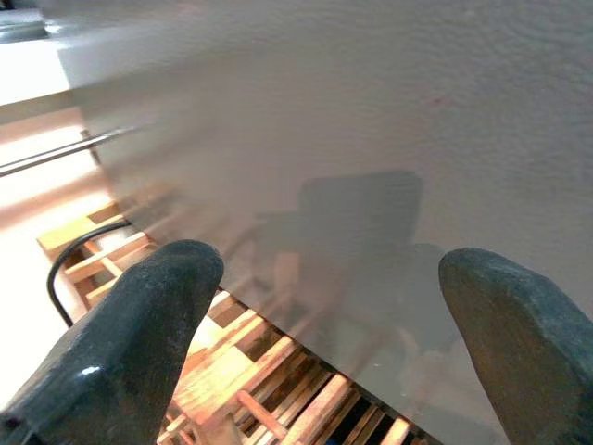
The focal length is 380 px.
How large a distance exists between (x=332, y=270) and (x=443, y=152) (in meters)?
0.087

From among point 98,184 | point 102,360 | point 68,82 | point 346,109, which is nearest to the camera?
point 102,360

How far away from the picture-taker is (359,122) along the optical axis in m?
0.129

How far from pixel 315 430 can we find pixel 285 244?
0.117 meters

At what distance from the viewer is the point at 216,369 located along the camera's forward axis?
0.251 m

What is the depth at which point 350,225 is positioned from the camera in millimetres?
159

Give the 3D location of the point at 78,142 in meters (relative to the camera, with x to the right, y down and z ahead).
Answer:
(-0.192, -0.073, 0.322)

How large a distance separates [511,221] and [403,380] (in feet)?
0.382

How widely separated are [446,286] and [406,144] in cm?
4.8

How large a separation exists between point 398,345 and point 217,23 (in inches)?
6.41

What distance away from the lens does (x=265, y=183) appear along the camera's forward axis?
18.2 cm

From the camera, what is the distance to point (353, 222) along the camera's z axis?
0.513ft

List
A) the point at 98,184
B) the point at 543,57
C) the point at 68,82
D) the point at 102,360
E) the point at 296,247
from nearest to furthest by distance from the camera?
the point at 102,360 < the point at 543,57 < the point at 296,247 < the point at 68,82 < the point at 98,184

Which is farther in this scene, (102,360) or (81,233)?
(81,233)

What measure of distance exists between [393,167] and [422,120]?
2.1 cm

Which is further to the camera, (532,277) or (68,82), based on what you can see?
(68,82)

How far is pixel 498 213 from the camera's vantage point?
113mm

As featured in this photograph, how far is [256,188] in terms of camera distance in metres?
0.189

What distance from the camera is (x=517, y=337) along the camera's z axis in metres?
0.070

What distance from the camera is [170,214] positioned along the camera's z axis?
281 mm

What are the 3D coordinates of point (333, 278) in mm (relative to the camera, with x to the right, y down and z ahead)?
(17, 26, 187)

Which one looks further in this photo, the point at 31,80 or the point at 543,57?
the point at 31,80

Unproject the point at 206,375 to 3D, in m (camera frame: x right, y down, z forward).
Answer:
(-0.062, 0.099, 0.247)
